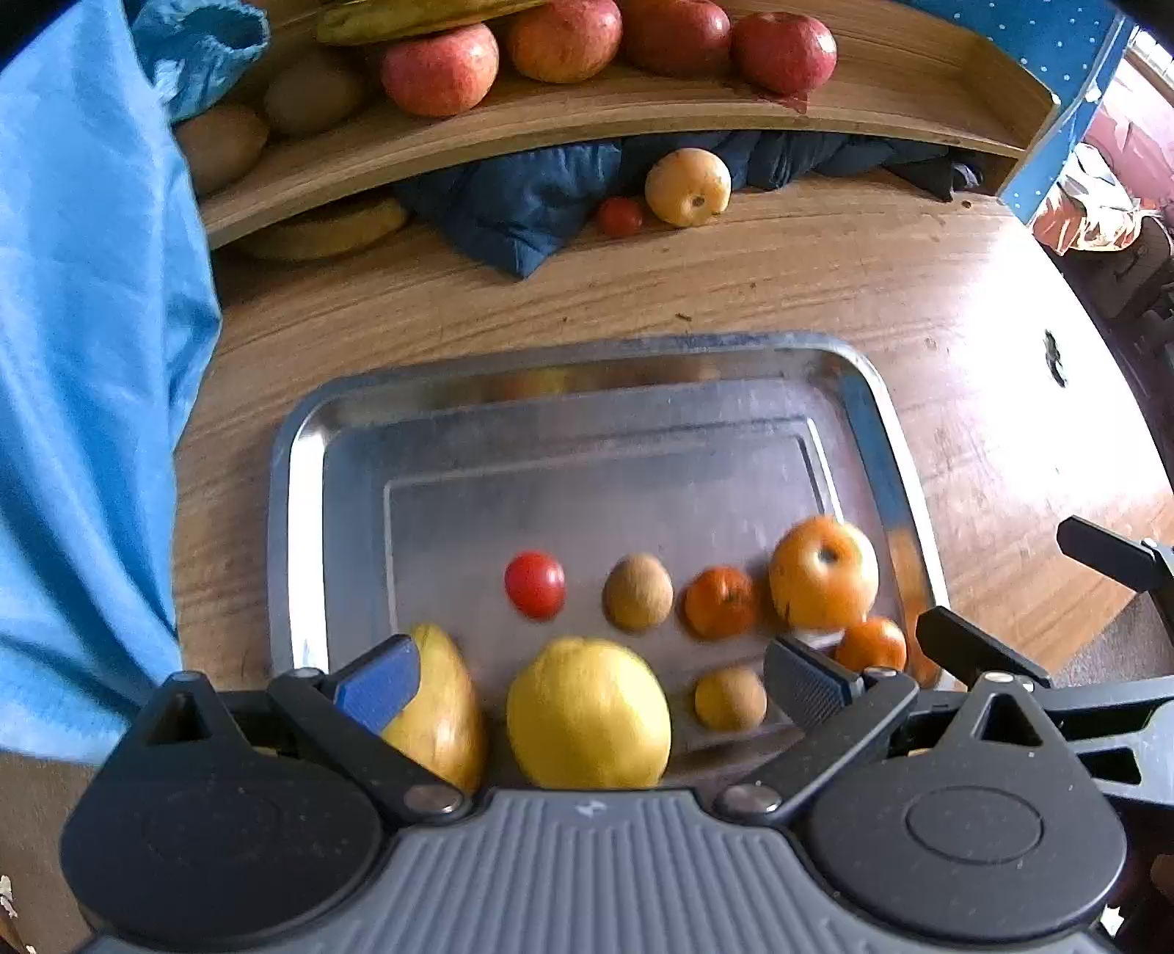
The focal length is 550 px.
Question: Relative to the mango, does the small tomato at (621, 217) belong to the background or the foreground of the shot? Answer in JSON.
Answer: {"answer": "the background"}

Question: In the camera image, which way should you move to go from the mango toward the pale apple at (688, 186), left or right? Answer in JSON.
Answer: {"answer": "right"}

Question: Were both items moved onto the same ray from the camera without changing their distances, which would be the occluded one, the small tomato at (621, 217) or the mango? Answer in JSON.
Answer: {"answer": "the small tomato"}

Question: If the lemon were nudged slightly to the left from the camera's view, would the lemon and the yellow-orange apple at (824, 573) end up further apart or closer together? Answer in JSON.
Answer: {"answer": "further apart"}

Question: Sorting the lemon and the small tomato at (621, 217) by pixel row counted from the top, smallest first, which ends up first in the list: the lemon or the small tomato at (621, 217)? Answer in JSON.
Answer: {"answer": "the small tomato"}

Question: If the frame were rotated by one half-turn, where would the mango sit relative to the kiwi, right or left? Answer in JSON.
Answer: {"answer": "right"}

